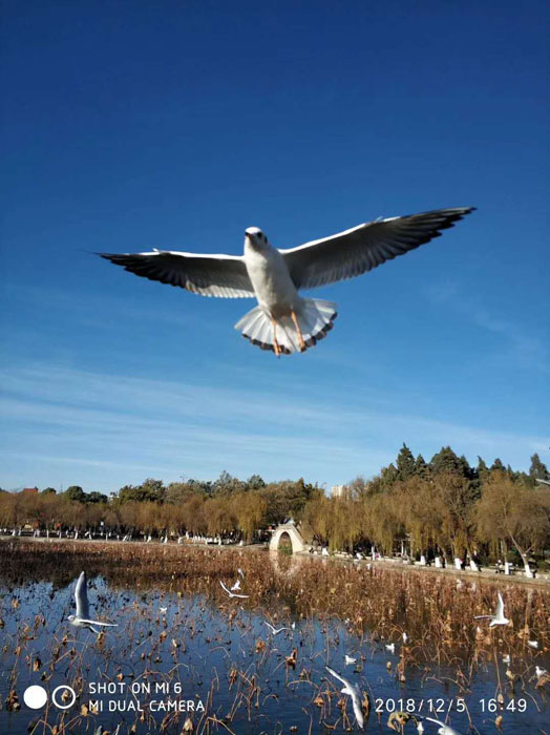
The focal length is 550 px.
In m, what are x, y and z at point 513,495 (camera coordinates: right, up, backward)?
(12.48, -6.67, -28.61)

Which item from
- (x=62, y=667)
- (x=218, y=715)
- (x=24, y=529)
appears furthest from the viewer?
(x=24, y=529)

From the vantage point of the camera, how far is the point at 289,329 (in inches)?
246

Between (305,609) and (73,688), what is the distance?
9.34m

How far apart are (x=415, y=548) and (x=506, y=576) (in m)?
8.29

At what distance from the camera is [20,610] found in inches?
601

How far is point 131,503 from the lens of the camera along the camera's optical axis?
61438 millimetres

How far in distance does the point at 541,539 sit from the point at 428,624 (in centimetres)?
1475

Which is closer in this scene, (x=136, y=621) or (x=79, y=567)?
(x=136, y=621)

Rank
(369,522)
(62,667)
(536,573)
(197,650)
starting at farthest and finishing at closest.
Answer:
(369,522) > (536,573) > (197,650) > (62,667)

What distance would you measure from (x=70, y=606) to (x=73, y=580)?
734 centimetres

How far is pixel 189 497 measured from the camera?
6875 centimetres

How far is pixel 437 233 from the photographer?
525cm

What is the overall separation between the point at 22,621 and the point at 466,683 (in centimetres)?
1036

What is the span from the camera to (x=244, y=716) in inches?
342

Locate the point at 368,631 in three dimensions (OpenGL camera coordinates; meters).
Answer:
(2.52, -7.07, -14.66)

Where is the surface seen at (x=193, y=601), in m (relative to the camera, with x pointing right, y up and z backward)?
(-2.66, -7.64, -17.91)

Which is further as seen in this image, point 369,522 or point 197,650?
point 369,522

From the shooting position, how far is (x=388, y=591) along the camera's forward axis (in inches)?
790

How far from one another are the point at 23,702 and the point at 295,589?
1415cm

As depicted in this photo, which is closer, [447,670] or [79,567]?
[447,670]

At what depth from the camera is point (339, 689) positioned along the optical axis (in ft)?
31.7

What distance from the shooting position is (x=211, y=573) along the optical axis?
25.0m
